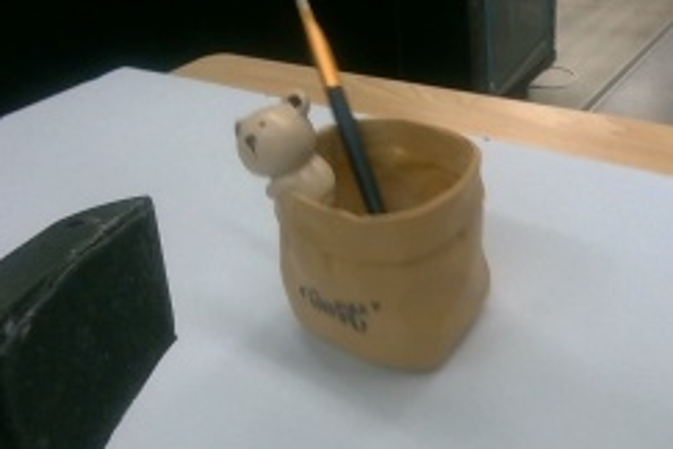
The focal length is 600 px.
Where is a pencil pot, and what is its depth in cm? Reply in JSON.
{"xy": [386, 273], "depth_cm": 20.6}
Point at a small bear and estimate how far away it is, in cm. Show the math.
Pixel: (275, 131)
Endpoints: (249, 169), (315, 146)
Size in pixels = sqrt((315 - 249)^2 + (169 - 146)^2) = 70 px
Actual size ≈ 2.3 cm
Distance = focal length * actual size / size in pixels = 600 * 2.3 / 70 = 19.7 cm
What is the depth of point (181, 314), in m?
0.281
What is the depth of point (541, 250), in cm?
29.3
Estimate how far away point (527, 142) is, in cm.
42.6
